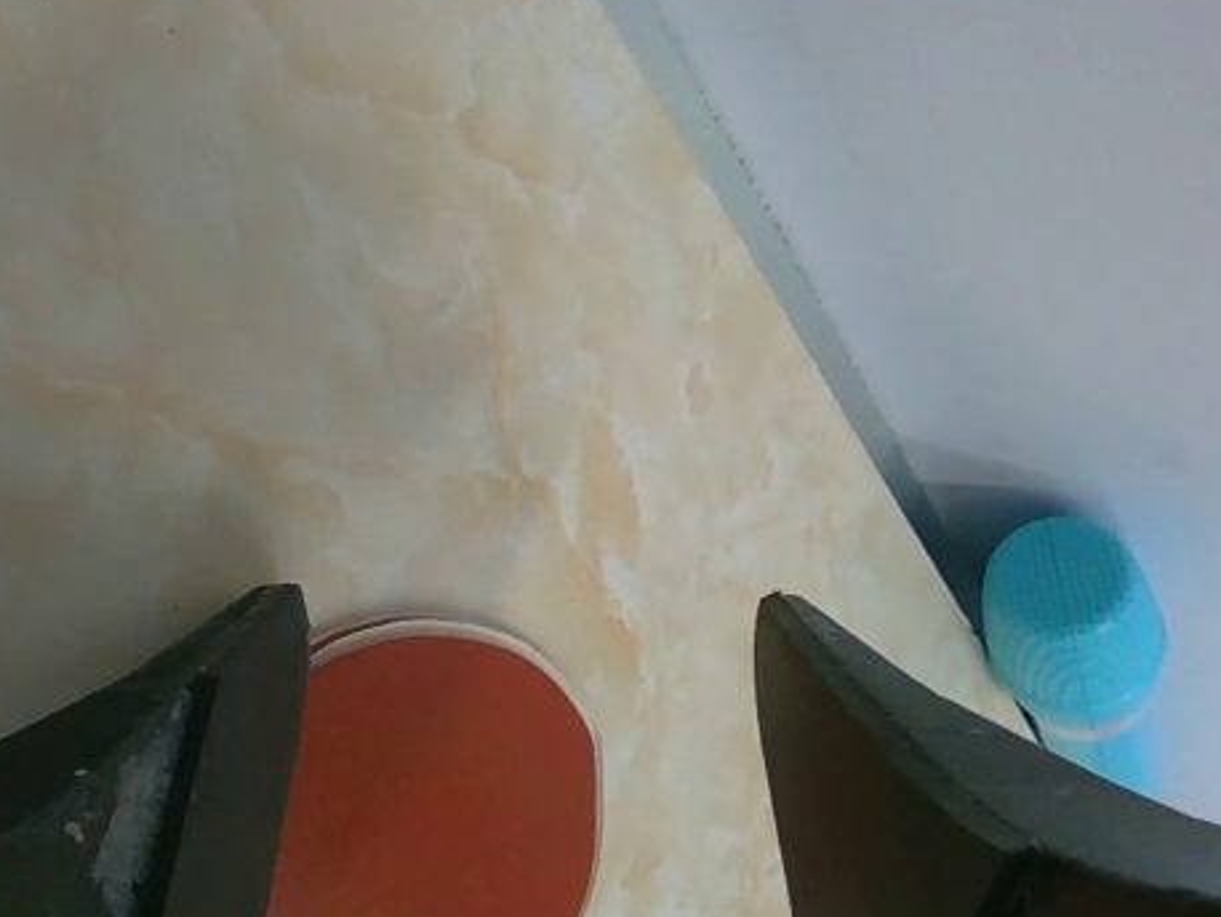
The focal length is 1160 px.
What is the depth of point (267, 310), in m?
0.148
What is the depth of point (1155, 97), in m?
0.184
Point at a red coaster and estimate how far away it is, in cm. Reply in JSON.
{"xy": [438, 862], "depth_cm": 17.7}
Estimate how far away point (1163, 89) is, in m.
0.182
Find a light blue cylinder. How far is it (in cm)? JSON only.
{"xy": [1073, 622], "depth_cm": 28.5}
